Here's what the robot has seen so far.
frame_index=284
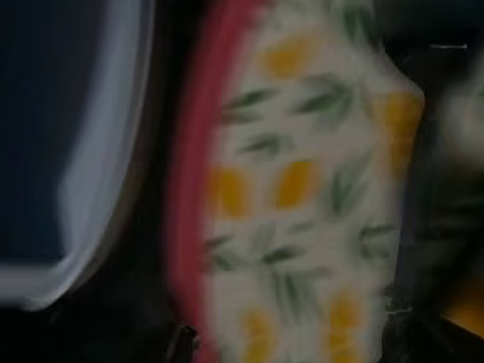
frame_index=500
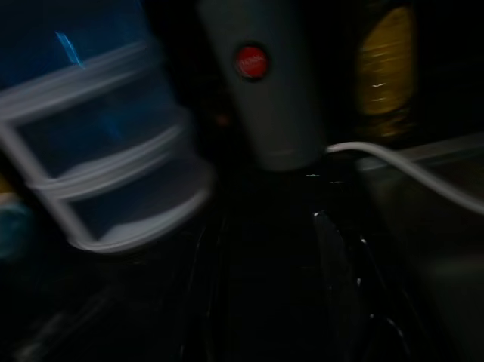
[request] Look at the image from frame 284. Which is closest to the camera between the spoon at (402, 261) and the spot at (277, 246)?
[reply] spoon at (402, 261)
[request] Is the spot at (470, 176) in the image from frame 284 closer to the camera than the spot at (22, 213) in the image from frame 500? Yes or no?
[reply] Yes.
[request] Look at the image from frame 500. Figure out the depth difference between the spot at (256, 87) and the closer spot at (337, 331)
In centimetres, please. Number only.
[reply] 29.9
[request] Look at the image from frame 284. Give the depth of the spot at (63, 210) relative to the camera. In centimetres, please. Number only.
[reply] 30.2
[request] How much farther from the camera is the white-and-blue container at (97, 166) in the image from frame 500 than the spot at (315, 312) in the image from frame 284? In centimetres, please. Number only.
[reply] 17.3
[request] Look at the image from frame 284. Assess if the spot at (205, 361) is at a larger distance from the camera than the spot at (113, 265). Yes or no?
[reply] No.
